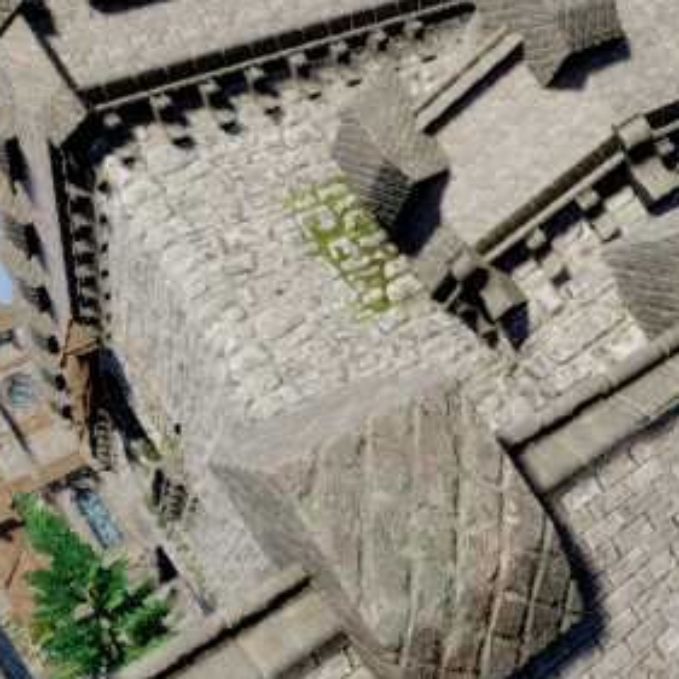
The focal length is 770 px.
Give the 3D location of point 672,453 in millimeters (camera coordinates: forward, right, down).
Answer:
(5708, 2567, 876)

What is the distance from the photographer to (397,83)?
48.3 ft

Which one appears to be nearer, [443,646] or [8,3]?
[443,646]

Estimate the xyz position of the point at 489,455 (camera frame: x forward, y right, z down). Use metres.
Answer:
(4.70, 0.94, 0.73)

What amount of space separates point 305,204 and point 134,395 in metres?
8.79

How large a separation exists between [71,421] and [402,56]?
21.0 meters

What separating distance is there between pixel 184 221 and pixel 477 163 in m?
5.29

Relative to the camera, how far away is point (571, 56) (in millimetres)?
13137

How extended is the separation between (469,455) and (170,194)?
11462mm

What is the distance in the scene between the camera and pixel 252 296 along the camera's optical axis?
14511mm

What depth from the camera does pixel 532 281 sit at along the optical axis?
14109 millimetres

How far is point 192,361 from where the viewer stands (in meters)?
15.6

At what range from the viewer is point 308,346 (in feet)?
47.1

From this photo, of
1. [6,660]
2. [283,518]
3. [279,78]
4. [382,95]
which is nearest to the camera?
[6,660]

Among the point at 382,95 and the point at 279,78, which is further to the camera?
the point at 279,78

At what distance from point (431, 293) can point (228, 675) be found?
11.8m

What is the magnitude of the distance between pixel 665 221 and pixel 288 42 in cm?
1149

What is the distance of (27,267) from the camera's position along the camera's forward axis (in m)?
22.7

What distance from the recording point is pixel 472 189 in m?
14.1

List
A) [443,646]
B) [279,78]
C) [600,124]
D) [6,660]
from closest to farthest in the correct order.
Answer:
[6,660] < [443,646] < [600,124] < [279,78]

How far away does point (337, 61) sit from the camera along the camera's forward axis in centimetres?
1722

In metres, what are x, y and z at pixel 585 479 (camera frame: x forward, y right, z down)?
(5.40, 1.79, 1.02)
